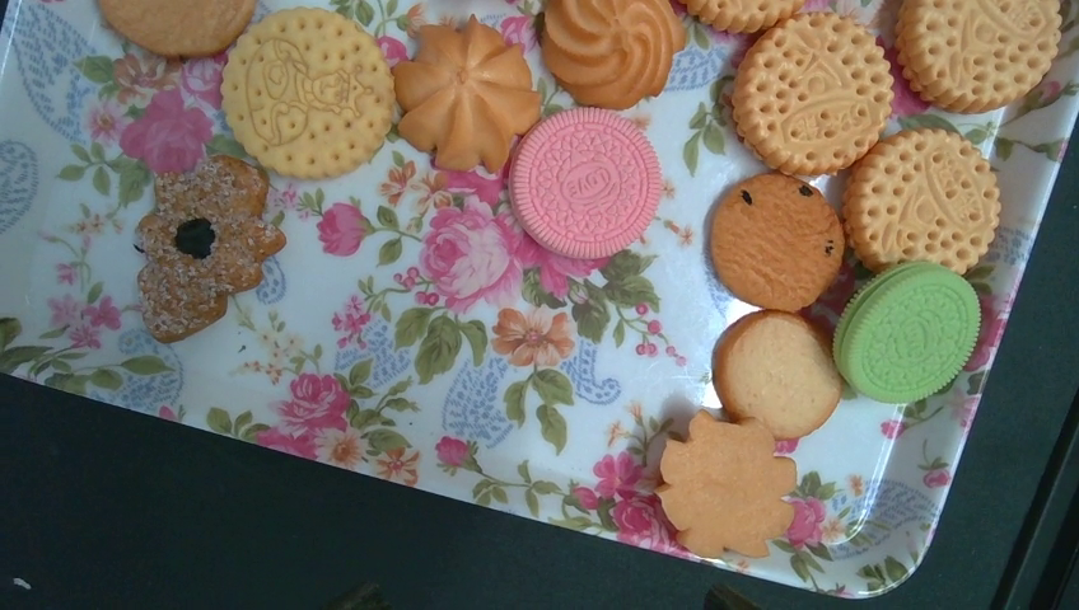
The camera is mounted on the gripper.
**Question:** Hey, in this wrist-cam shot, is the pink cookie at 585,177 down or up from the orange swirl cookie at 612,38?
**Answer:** down

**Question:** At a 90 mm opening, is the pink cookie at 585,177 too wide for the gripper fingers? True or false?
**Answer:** False.

